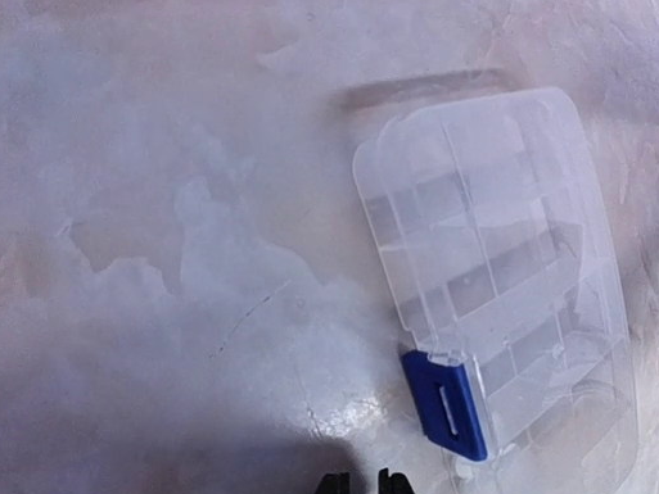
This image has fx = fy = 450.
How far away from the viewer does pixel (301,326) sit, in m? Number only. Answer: 0.094
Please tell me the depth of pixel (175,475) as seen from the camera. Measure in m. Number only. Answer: 0.080
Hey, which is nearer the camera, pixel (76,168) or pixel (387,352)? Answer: pixel (76,168)
